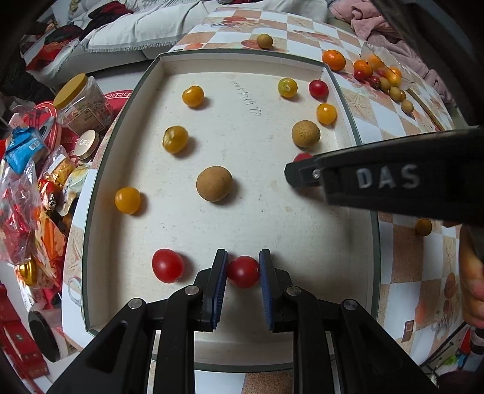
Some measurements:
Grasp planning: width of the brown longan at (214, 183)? 2.6 centimetres
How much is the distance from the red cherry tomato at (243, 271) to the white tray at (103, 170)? 12.7 centimetres
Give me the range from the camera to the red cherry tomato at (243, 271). 10.9 centimetres
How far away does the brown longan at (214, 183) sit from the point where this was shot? 12.2 centimetres
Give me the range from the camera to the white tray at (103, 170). 11.2 centimetres
